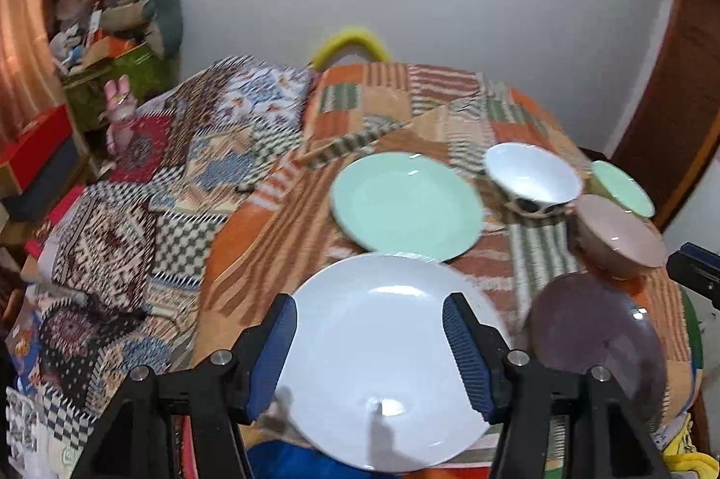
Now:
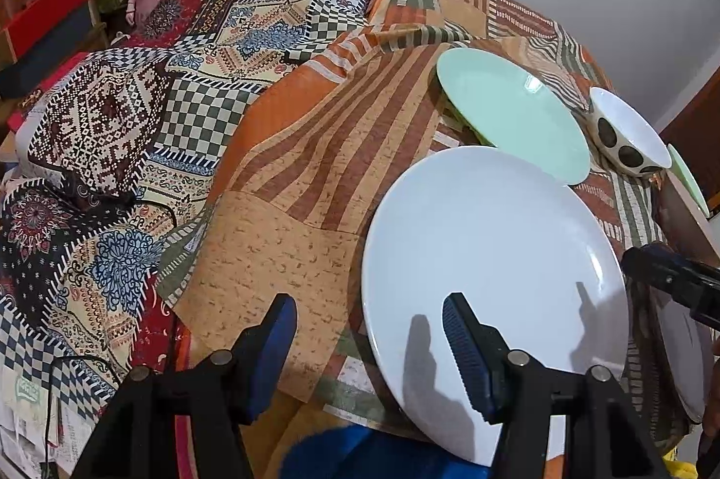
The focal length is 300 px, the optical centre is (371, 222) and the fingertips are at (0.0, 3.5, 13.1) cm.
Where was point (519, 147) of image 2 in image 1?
[399, 240]
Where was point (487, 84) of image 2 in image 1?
[382, 187]
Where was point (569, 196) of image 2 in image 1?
[440, 274]
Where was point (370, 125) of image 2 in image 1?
[286, 253]
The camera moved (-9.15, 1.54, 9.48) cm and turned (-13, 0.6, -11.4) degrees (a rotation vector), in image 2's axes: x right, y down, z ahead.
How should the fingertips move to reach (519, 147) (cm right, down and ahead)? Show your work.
Match in image 1: (399, 240)
Lens distortion: too large to triangulate
Depth ≈ 22.6 cm
Right of the camera ≈ 12.5 cm
Down from the camera ≈ -6.4 cm
From the fingertips = (right, down, depth) - fingertips = (12.5, -6.4, 22.6) - (0.0, 3.5, 13.1) = (12.5, -9.9, 9.5) cm
If I closed now, would that point be between the fingertips? no
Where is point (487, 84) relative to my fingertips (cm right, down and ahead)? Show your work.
Match in image 1: (382, 187)
Lens distortion: too large to triangulate
Depth ≈ 26.9 cm
Right of the camera ≈ 11.9 cm
Down from the camera ≈ -14.3 cm
From the fingertips = (right, down, depth) - fingertips = (11.9, -14.3, 26.9) - (0.0, 3.5, 13.1) = (11.9, -17.8, 13.8) cm
If I closed now, would that point be between the fingertips? no
